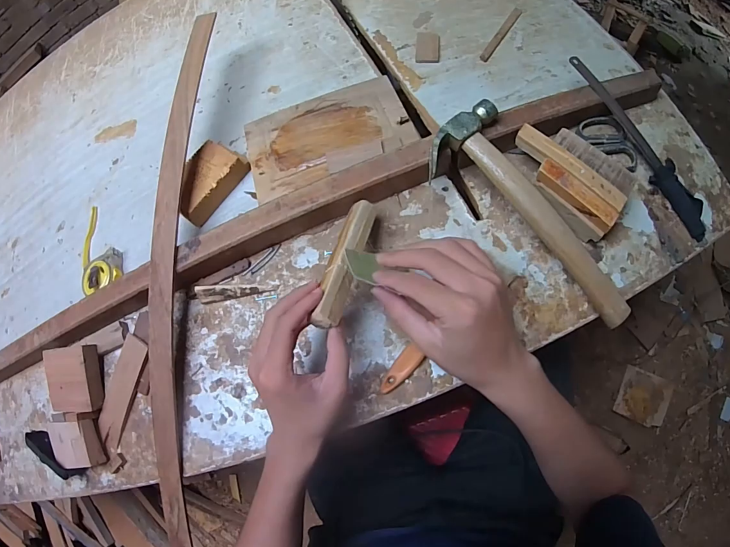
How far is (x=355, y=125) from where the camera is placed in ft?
1.651

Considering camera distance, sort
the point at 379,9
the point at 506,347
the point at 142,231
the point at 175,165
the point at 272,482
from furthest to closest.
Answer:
1. the point at 379,9
2. the point at 142,231
3. the point at 175,165
4. the point at 272,482
5. the point at 506,347

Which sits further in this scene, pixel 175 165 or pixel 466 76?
pixel 466 76

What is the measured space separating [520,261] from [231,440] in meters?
0.402

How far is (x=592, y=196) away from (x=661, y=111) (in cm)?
32.1

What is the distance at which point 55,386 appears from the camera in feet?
1.414

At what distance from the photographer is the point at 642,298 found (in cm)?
118.3

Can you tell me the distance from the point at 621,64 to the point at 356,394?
2.293ft

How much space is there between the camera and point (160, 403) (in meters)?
0.420

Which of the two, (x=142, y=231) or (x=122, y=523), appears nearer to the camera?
(x=142, y=231)

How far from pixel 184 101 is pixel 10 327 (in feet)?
1.891

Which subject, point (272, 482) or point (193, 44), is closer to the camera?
point (272, 482)

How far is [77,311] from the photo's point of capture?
1.525ft

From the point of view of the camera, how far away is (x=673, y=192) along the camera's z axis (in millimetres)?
426

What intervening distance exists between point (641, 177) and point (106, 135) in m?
0.928

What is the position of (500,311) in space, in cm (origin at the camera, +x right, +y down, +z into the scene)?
(10.8, 3.0, 30.0)

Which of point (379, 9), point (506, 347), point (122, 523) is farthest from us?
point (122, 523)

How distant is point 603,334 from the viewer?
1.173m

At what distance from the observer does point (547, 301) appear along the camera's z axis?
1.384 ft

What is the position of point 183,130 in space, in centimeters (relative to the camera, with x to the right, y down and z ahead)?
(-24.2, -19.3, 46.7)

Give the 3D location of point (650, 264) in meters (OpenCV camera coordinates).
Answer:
(0.373, -0.012, 0.417)

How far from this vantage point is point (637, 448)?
1.025 m

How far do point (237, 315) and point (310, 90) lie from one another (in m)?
0.358
